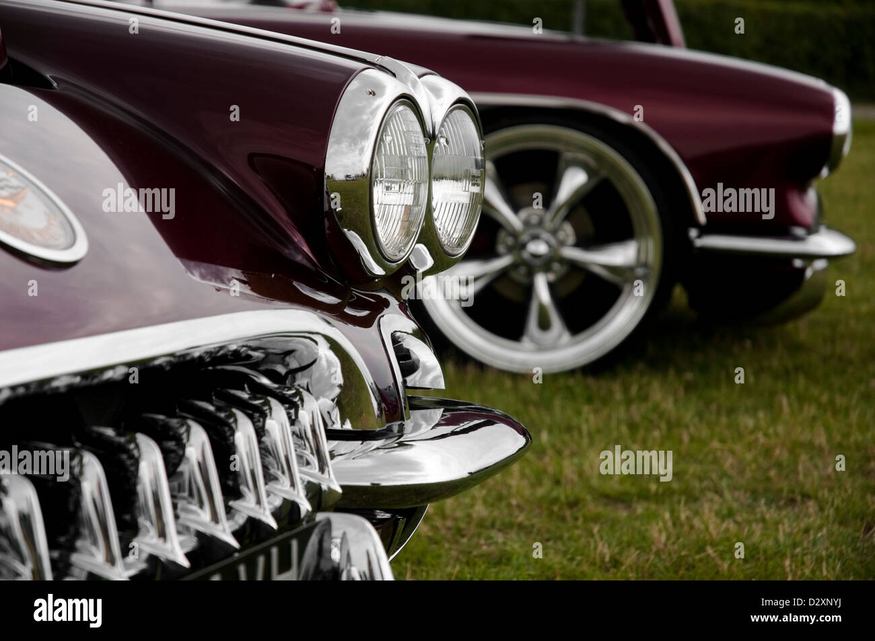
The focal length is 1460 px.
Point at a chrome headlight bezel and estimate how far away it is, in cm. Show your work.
Pixel: (359, 165)
Edge pixels: (370, 278), (396, 61)
Size in pixels = √((396 − 370)² + (278 − 61)²) = 219 px
Real size ≈ 21.9 cm
Distance = focal length × real size ÷ size in pixels = 1460 × 21.9 ÷ 219 = 146.0 cm
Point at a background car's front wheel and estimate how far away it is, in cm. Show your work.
Pixel: (559, 252)
Edge pixels: (508, 369), (608, 136)
Size in pixels = √((608 − 508)² + (369 − 136)²) = 254 px
Real size ≈ 41.2 cm
Distance = focal length × real size ÷ size in pixels = 1460 × 41.2 ÷ 254 = 236.8 cm
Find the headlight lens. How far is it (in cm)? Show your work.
Pixel: (399, 181)
Edge pixels: (396, 259), (402, 101)
Size in pixels = √((402 − 396)² + (259 − 101)²) = 158 px
Real size ≈ 16.3 cm
Distance = focal length × real size ÷ size in pixels = 1460 × 16.3 ÷ 158 = 150.6 cm
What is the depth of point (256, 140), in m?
1.470
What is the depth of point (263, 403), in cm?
138.8
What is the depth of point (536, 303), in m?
2.371
